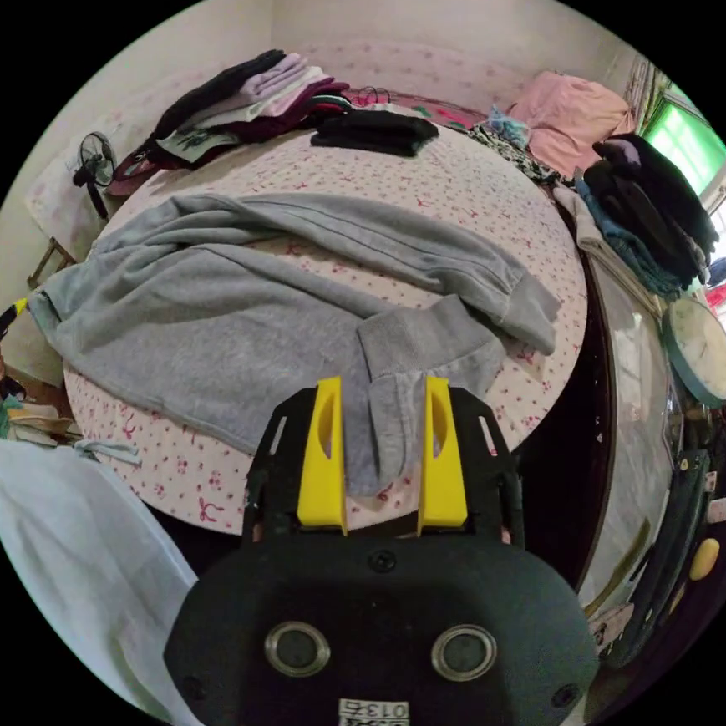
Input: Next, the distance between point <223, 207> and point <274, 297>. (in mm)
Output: About 225 mm
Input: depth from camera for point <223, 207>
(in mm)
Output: About 303 mm
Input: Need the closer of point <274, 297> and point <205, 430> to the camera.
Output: Point <205, 430>
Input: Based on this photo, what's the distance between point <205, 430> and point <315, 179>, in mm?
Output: About 478 mm
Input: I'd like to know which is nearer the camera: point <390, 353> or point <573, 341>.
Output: Point <390, 353>
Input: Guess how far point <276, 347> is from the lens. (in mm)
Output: About 250 mm
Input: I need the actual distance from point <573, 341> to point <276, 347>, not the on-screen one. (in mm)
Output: About 433 mm
